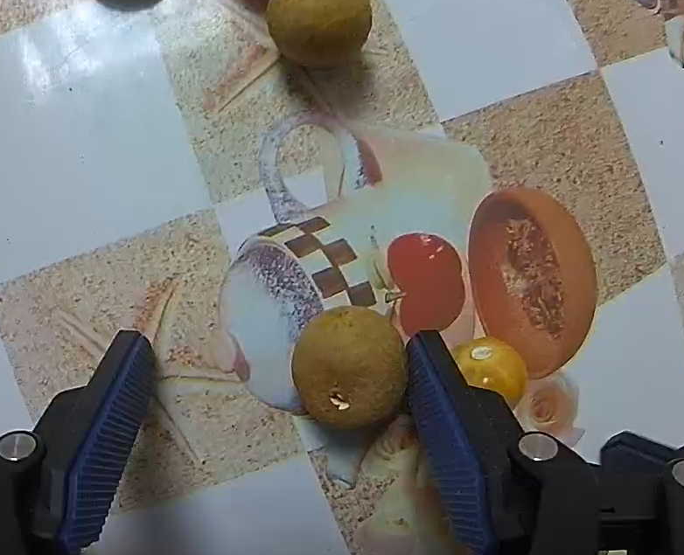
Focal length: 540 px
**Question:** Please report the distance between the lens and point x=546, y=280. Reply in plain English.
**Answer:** I'd estimate 14.5 cm.

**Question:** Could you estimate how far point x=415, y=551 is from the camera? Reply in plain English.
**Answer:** Around 13.8 cm.

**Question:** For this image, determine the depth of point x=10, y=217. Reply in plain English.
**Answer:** 11.7 cm, roughly.

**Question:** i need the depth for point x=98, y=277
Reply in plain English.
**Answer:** The camera is 12.1 cm from point x=98, y=277.

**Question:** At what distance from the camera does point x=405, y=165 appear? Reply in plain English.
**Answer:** Depth: 13.7 cm.

